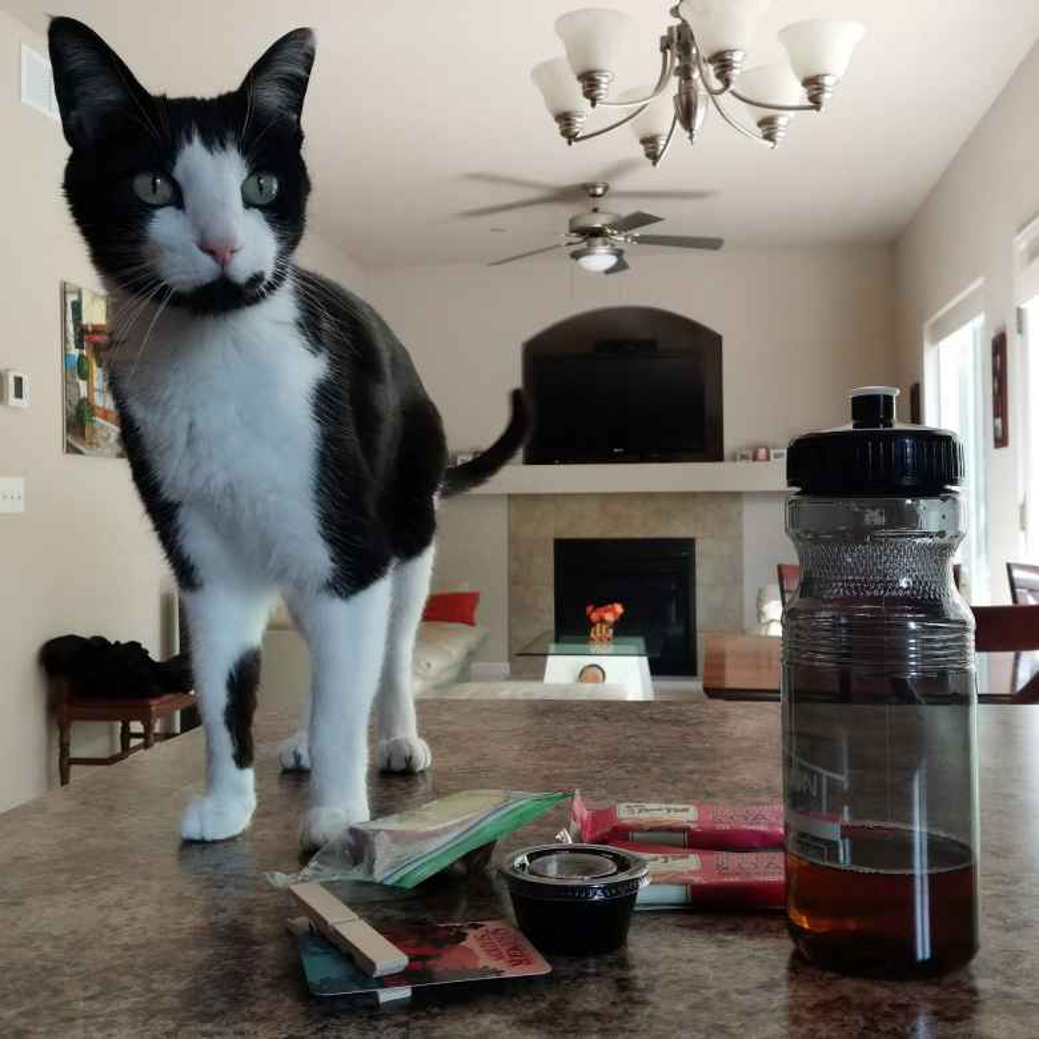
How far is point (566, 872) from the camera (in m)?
0.51
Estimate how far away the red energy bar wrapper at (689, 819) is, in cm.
63.1
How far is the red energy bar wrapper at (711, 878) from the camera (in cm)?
53.8
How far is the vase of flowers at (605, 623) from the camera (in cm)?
471.9
